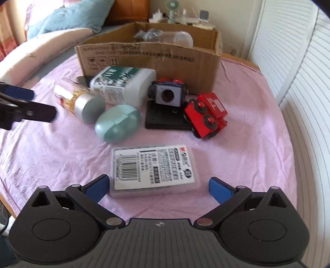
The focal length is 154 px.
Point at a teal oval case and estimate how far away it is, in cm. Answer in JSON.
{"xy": [118, 123], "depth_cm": 17.0}
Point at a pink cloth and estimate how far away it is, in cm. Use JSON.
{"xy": [52, 156], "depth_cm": 16.3}
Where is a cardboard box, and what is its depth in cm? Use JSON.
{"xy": [148, 60], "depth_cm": 20.7}
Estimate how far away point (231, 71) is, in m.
0.315
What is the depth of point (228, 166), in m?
0.167
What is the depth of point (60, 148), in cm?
17.2
